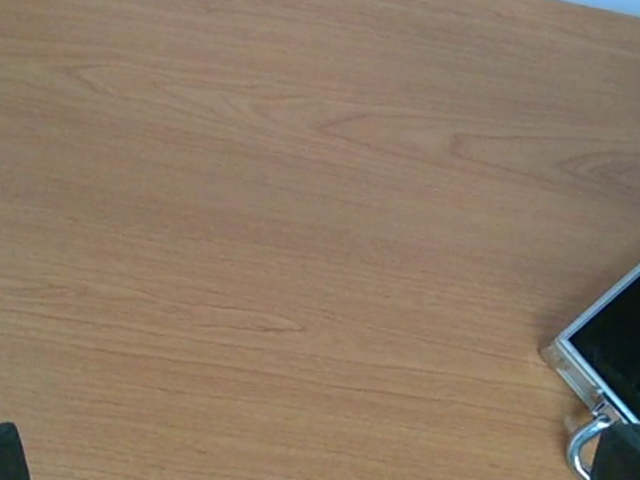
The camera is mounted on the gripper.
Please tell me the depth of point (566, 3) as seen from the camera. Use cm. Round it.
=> around 60 cm
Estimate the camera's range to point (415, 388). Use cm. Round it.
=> around 41 cm
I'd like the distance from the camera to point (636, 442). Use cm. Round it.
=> around 8 cm
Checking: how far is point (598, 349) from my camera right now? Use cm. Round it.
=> around 41 cm
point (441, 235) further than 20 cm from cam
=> yes
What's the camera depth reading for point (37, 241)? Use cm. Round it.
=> around 41 cm
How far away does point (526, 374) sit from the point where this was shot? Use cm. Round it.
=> around 42 cm
